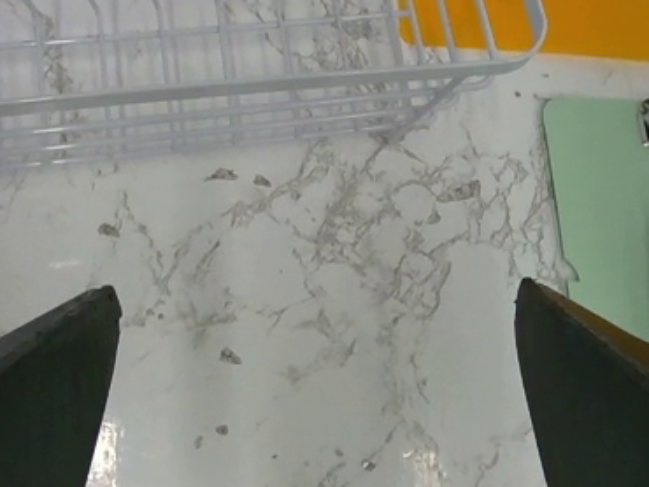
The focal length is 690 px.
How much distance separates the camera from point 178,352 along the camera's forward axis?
326 mm

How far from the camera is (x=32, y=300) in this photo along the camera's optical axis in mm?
322

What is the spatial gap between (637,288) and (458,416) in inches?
4.76

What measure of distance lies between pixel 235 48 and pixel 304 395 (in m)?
0.187

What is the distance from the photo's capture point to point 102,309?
13.9cm

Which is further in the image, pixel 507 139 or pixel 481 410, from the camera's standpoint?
pixel 507 139

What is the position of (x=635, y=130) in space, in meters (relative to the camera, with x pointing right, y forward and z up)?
(0.178, 0.390, 0.065)

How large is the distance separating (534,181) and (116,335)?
0.929 ft

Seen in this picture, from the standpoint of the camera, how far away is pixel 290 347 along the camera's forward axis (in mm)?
334

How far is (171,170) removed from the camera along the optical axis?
0.347 meters

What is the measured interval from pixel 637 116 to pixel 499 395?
18.3 cm

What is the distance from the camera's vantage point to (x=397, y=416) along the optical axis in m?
0.334

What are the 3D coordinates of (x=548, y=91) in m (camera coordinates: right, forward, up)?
(0.128, 0.391, 0.087)

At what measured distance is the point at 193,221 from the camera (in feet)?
1.124

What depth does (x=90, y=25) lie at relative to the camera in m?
0.360

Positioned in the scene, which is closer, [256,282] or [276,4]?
[256,282]

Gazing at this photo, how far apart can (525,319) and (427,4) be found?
29.4 cm

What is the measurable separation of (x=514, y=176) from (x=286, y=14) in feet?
0.507

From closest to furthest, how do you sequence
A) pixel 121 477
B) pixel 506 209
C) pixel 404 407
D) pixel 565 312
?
pixel 565 312 → pixel 121 477 → pixel 404 407 → pixel 506 209

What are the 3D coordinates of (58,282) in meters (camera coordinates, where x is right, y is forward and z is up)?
(-0.126, 0.326, -0.019)

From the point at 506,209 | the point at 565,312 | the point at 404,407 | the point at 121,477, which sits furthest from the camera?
the point at 506,209

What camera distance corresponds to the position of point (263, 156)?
0.356m
